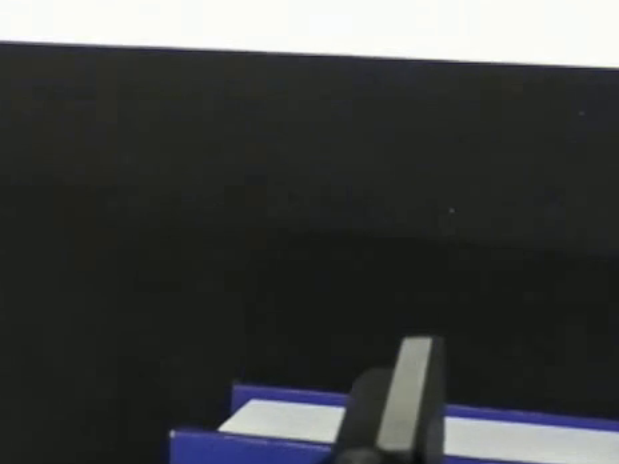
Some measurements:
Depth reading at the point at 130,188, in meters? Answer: It's 0.233 m away.
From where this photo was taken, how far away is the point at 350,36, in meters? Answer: Maybe 0.214 m.
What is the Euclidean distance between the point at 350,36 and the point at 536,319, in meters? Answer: Around 0.079 m.
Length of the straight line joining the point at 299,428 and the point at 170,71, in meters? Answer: I'd say 0.088 m.
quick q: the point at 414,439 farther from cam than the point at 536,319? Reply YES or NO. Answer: NO
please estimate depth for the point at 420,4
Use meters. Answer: Somewhere near 0.208 m.
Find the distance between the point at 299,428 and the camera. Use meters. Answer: Close to 0.205 m.
